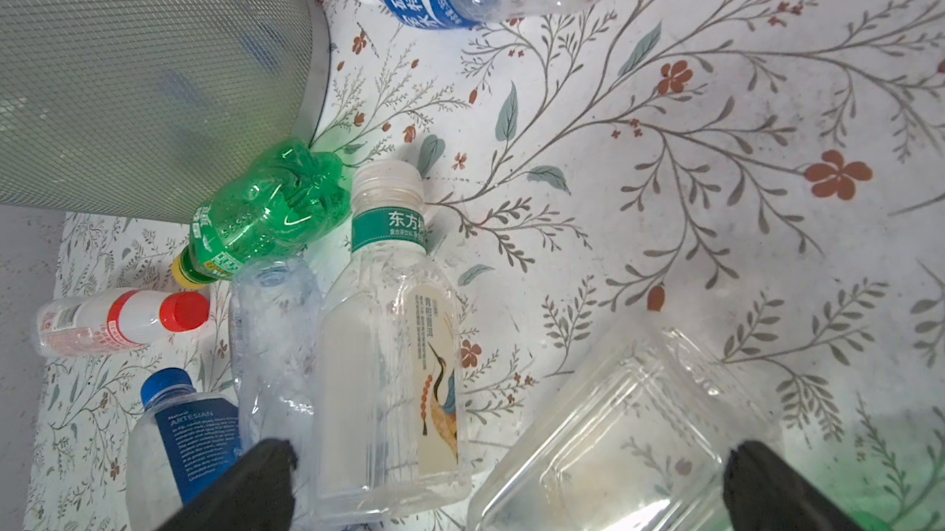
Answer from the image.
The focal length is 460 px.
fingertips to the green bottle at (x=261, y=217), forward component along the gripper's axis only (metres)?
0.193 meters

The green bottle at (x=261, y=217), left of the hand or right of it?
Left

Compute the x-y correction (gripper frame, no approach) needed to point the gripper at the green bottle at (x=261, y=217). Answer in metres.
Left 0.162 meters, down 0.045 meters

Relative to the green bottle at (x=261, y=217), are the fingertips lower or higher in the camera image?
Lower

